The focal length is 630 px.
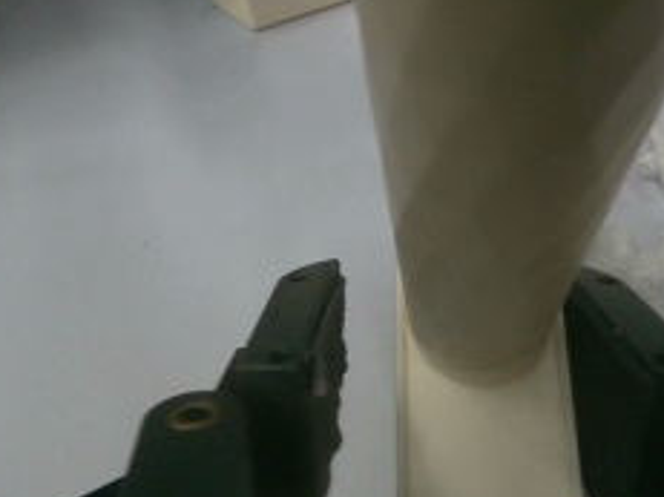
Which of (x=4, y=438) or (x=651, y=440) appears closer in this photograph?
(x=651, y=440)

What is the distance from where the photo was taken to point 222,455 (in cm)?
5.9

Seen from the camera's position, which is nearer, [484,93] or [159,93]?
[484,93]

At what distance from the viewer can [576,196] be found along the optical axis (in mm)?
56

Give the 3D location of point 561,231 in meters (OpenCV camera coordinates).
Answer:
(0.023, -0.002, 0.060)

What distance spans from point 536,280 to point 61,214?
206 millimetres

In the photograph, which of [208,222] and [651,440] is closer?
[651,440]

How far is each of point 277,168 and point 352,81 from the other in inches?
1.80

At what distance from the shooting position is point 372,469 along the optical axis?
0.170 metres

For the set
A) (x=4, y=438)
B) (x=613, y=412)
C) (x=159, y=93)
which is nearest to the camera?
(x=613, y=412)

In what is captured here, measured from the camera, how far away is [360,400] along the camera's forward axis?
0.180 m

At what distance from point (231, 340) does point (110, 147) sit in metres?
0.097

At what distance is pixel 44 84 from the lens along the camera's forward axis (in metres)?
0.269

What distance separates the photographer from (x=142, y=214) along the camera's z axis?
228mm

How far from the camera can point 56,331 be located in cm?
21.1

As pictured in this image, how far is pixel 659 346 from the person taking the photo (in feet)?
0.236

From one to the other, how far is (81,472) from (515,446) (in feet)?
0.495

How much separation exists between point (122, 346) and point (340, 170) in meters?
0.093

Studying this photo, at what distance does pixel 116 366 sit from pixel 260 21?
145 millimetres

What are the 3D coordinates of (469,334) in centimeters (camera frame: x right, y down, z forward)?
(1.7, 1.1, 7.7)

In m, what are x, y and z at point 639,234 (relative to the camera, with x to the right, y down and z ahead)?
(0.096, -0.005, 0.188)

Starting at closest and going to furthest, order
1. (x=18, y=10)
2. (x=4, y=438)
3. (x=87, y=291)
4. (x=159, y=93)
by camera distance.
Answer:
(x=4, y=438) < (x=87, y=291) < (x=159, y=93) < (x=18, y=10)

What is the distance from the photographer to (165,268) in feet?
0.705
